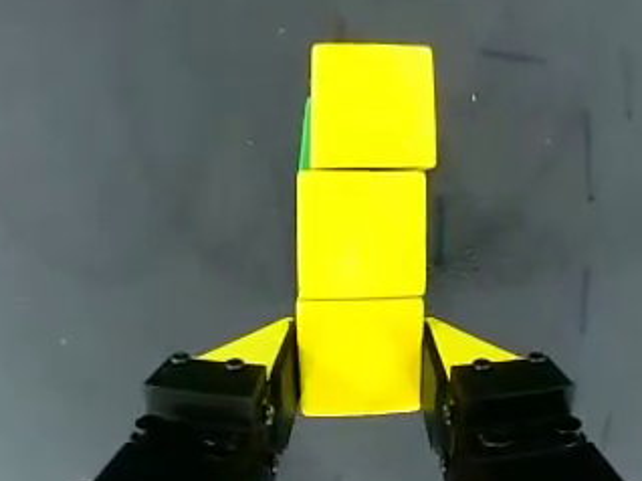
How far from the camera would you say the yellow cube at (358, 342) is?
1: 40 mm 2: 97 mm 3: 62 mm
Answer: 2: 97 mm
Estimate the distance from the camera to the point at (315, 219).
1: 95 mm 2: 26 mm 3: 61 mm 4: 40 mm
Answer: 1: 95 mm
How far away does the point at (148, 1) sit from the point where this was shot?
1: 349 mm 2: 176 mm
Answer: 2: 176 mm
